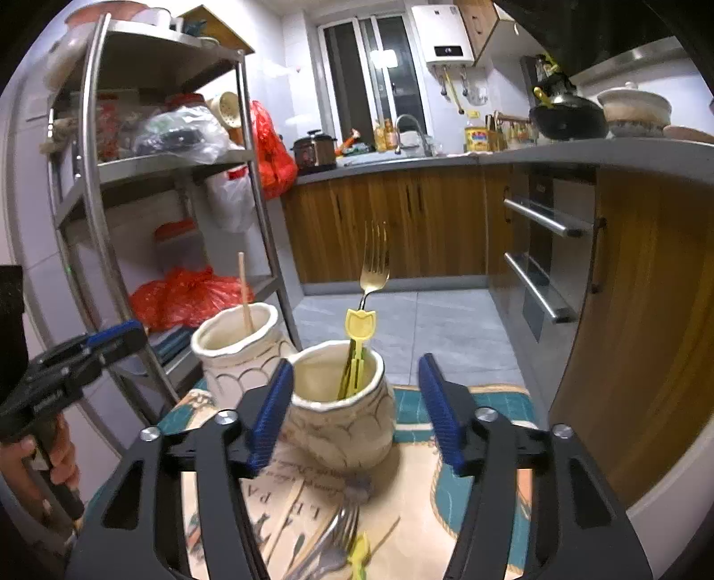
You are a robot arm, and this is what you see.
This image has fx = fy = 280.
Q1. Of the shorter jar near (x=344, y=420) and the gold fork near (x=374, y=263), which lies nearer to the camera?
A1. That would be the shorter jar.

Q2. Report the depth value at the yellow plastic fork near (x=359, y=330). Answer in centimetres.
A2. 21.4 centimetres from the camera.

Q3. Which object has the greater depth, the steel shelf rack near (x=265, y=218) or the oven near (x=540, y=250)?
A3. The steel shelf rack is further.

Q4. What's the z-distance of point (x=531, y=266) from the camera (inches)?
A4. Roughly 30.0 inches from the viewpoint.

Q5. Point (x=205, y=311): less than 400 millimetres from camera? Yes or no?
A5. no

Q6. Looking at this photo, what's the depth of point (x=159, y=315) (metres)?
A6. It's roughly 0.526 metres from the lens.

